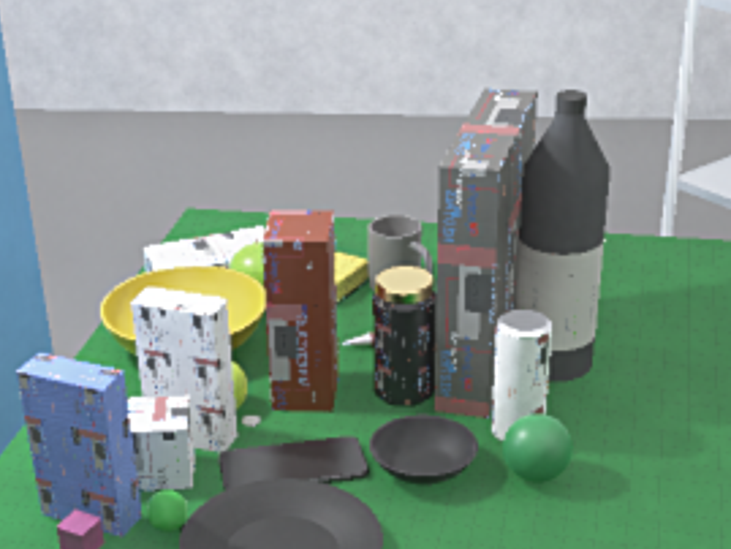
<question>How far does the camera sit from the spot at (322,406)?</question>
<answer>4.6 feet</answer>
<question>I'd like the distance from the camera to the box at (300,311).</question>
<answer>4.5 feet</answer>
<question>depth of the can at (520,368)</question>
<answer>4.3 feet</answer>
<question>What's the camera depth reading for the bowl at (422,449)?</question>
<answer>4.4 feet</answer>
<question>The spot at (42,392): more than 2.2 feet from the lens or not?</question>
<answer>yes</answer>
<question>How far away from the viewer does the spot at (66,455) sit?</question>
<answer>3.9 feet</answer>
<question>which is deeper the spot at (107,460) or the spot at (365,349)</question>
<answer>the spot at (365,349)</answer>
